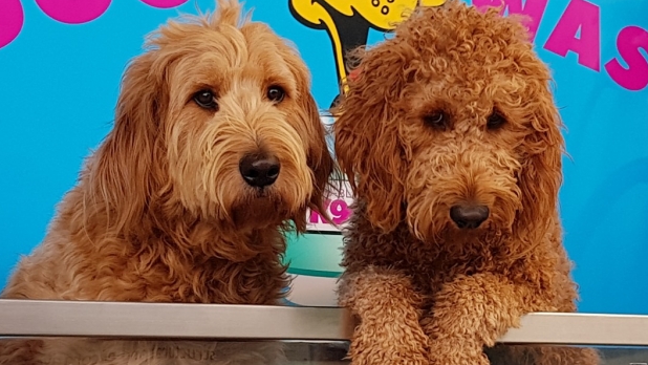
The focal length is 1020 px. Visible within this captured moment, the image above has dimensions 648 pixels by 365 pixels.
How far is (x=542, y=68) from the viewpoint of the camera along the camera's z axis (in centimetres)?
149

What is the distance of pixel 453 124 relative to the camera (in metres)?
1.45

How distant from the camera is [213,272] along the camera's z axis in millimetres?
1525

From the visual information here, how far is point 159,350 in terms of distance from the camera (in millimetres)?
1289

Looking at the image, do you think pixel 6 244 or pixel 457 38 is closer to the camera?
pixel 457 38

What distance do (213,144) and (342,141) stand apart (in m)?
0.19

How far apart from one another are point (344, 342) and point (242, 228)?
249mm

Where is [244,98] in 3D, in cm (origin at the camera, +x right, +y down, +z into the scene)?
(-11, -12, 151)

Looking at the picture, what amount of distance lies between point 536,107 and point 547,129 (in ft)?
0.13

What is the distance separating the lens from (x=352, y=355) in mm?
1311

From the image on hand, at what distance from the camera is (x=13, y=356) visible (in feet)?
3.97

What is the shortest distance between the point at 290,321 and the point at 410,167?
0.29m

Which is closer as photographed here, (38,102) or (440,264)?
(440,264)

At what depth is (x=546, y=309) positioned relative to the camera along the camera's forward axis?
1.47m

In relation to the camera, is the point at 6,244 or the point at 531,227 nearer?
the point at 531,227

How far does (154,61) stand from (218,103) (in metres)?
0.12

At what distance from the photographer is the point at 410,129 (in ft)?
4.75

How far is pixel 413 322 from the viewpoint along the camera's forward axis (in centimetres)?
137

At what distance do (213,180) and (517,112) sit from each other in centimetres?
44

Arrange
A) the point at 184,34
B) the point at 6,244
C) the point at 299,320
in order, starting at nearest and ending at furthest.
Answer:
the point at 299,320, the point at 184,34, the point at 6,244

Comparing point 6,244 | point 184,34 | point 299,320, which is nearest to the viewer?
point 299,320

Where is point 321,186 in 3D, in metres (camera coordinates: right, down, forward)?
(0.00, 0.01, 1.59)

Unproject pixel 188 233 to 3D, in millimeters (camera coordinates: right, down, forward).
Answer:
(-195, 74, 1498)
